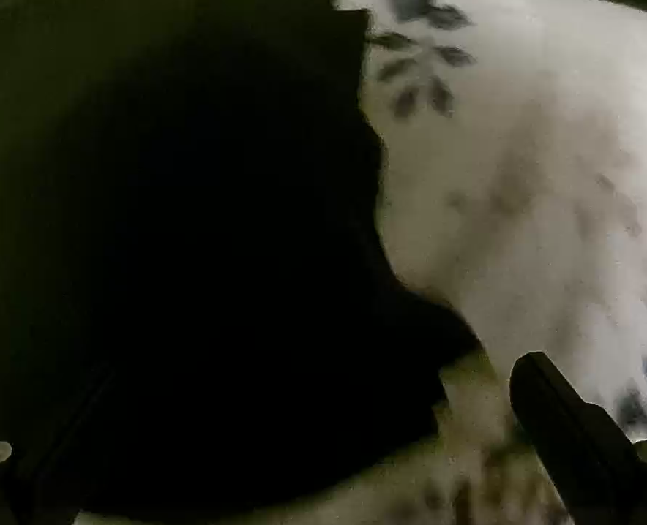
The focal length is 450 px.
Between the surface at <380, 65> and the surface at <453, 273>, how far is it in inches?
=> approx. 4.4 in
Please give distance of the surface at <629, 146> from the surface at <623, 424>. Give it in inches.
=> approx. 6.0 in
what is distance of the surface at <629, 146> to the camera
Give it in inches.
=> approx. 8.1 in
